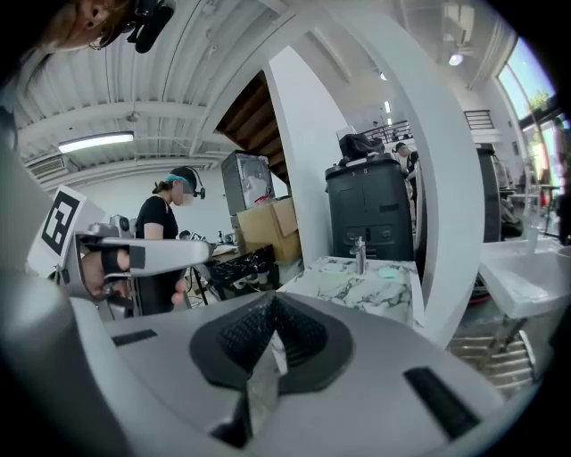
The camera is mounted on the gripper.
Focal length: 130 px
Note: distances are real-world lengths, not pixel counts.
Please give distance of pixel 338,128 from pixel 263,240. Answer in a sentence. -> A string stretched from pixel 338,128 to pixel 263,240 would measure 7.8 ft.
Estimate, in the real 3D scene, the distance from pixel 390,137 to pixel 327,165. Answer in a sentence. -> In the real scene, pixel 390,137 and pixel 327,165 are separated by 15.3 ft, point to point.
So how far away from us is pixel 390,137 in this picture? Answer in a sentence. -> The distance between the lens and pixel 390,137 is 11.2 ft.
